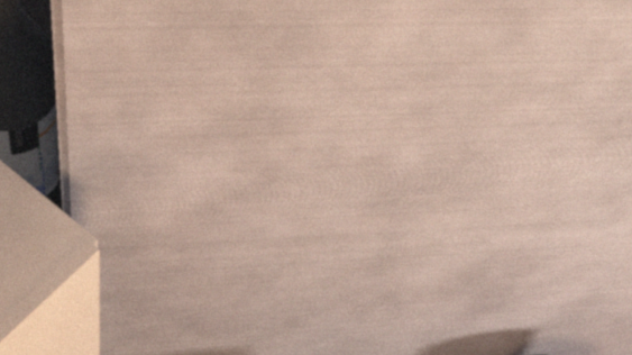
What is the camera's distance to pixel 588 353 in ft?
3.169

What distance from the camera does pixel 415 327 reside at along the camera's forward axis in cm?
85.9

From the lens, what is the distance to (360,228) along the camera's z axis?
2.314ft

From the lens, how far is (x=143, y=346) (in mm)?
815

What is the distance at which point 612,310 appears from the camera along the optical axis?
88.8cm

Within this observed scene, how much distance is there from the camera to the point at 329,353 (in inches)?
34.60

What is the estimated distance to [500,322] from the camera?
0.876 metres
